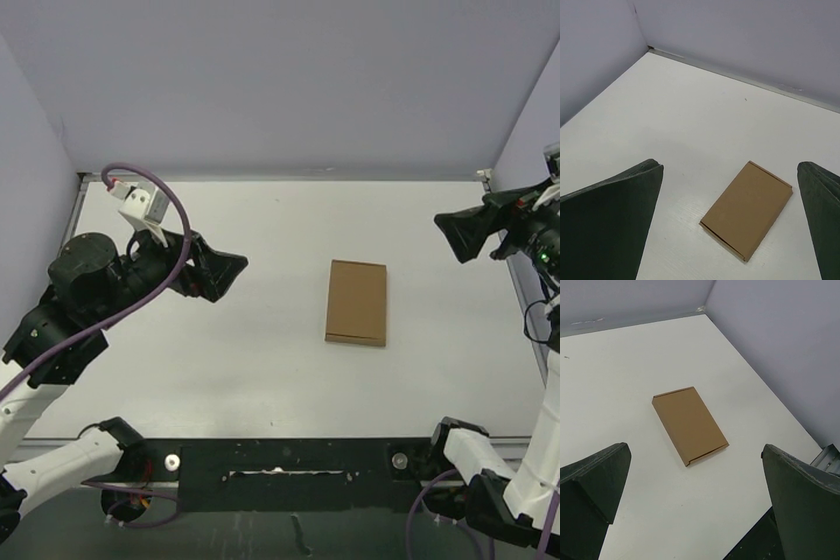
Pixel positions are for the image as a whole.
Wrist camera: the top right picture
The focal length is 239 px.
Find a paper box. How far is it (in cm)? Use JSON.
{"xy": [748, 208], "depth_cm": 56.4}
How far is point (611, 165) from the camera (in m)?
0.706
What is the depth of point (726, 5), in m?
0.705
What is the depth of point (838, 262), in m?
0.092
